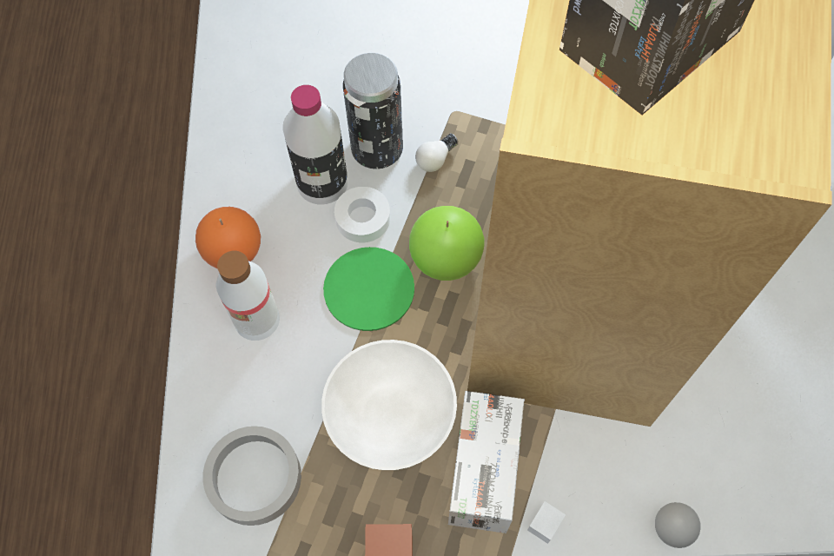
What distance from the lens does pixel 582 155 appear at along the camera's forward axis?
0.529 m

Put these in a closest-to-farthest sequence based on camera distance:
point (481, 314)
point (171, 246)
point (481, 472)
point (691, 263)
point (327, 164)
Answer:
point (691, 263), point (481, 314), point (481, 472), point (327, 164), point (171, 246)

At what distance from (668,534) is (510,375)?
0.691 ft

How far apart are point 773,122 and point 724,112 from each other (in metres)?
0.029

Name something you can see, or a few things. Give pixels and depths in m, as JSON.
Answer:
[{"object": "block", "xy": [546, 522], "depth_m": 0.866}, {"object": "bulb", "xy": [434, 153], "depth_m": 1.035}]

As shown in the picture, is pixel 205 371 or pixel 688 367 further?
pixel 205 371

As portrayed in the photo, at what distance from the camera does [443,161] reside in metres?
1.046

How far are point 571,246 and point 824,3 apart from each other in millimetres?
225

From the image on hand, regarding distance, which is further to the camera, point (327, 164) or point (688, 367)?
point (327, 164)

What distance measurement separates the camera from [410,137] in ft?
3.562

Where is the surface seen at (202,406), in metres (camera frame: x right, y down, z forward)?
(-0.226, 0.135, 0.943)

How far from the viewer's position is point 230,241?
95.8 cm

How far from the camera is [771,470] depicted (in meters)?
0.909

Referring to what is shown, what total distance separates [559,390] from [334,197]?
1.151 feet

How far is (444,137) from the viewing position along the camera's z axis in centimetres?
105.8

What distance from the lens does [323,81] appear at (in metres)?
1.123

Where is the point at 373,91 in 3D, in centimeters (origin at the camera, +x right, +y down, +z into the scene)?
(-4.6, -19.5, 93.7)

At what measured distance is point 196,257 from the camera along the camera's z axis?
3.340ft
